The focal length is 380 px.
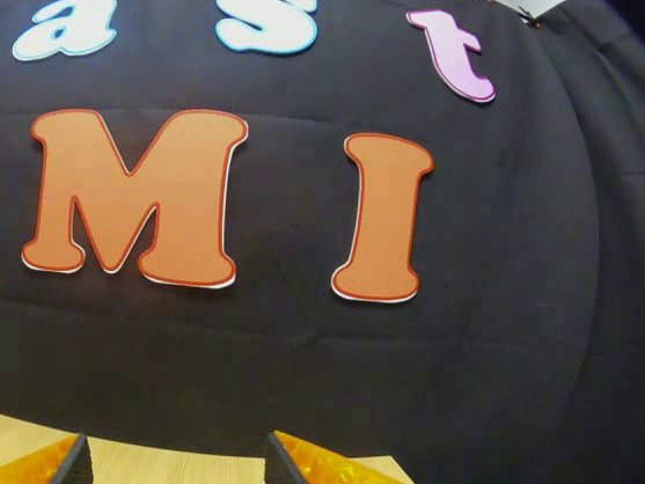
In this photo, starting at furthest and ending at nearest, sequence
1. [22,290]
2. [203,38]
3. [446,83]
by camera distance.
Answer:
[446,83]
[203,38]
[22,290]

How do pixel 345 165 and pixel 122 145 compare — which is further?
pixel 345 165

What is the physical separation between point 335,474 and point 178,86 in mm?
605

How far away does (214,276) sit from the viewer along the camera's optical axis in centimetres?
53.4

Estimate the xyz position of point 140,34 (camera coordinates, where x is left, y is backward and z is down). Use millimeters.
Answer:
(267, -511, -437)

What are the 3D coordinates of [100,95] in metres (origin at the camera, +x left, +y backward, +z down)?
(0.334, -0.492, -0.292)

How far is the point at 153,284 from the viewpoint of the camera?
0.52m

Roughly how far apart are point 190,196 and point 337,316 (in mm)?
312

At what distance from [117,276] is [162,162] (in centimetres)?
21.3

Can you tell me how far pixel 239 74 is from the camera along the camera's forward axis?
548 millimetres

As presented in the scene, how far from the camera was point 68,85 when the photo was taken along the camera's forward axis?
1.570 ft

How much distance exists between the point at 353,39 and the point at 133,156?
1.541ft

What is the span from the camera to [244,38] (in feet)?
1.81

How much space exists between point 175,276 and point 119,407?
0.30 metres

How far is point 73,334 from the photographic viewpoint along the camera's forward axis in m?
0.49

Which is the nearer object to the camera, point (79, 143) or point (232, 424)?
point (79, 143)

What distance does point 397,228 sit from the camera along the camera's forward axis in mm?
613

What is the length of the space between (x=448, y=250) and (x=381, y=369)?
10.19 inches

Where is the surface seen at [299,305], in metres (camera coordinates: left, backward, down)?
(0.034, -0.574, 0.110)

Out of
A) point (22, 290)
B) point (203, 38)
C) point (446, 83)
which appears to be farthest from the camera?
point (446, 83)

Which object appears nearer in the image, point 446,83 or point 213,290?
point 213,290

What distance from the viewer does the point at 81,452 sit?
0.323 ft

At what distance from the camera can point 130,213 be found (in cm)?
49.8
